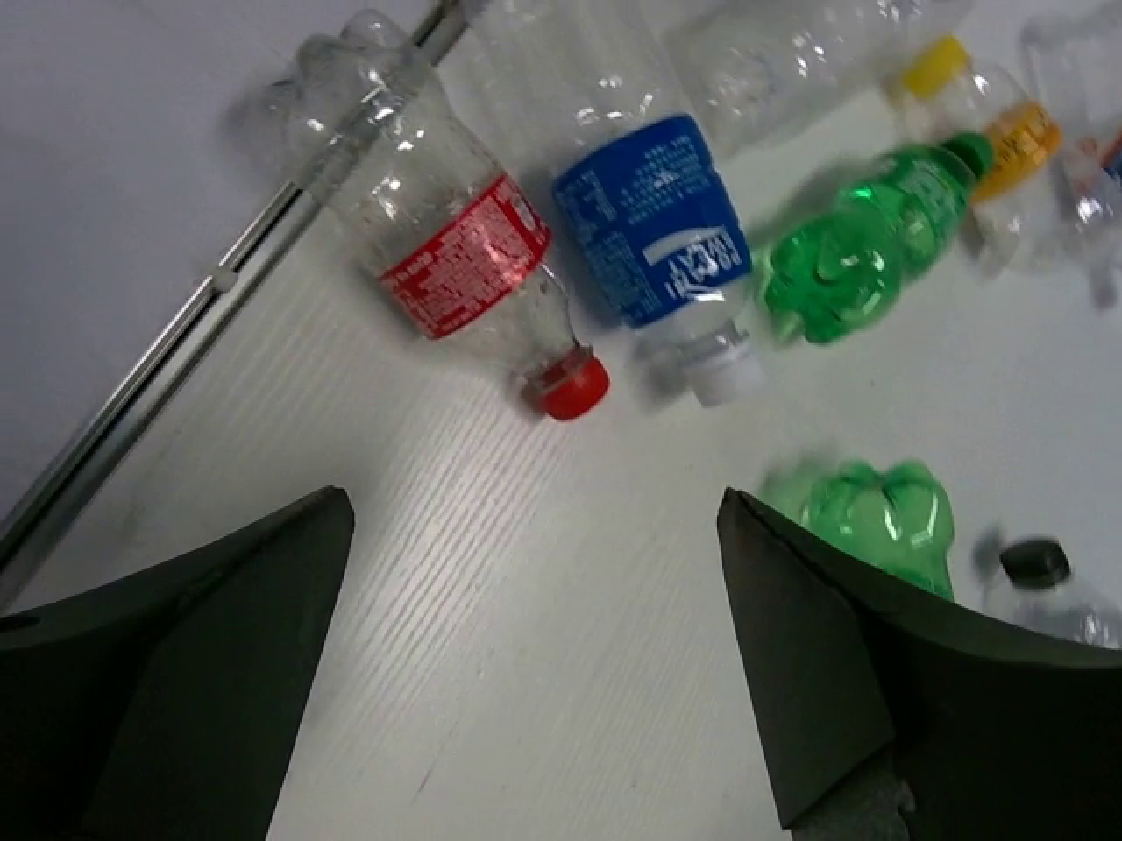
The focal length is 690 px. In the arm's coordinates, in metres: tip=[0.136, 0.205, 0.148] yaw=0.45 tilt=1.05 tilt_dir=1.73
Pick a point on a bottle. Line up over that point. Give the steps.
Bottle: at (449, 235)
Where the gripper would land: (390, 499)
Offset right in the image ≈ 0.003 m
Offset up in the image ≈ 0.087 m
Image right, in the arm's axes = (cos(yaw), sin(yaw)) = (cos(0.45), sin(0.45)) = (0.900, 0.435)
Image up, in the arm's axes = (-sin(yaw), cos(yaw)) = (-0.435, 0.900)
Move = offset right × image right + offset up × image up = 0.003 × (0.900, 0.435) + 0.087 × (-0.435, 0.900) = (-0.035, 0.080) m
New position = tip + move = (0.136, 0.205) + (-0.035, 0.080) = (0.101, 0.285) m
Distance to move = √((-0.035)² + 0.080²) = 0.087 m
Lined up before the move (within 0.02 m)? 0.087 ≥ 0.02, so no
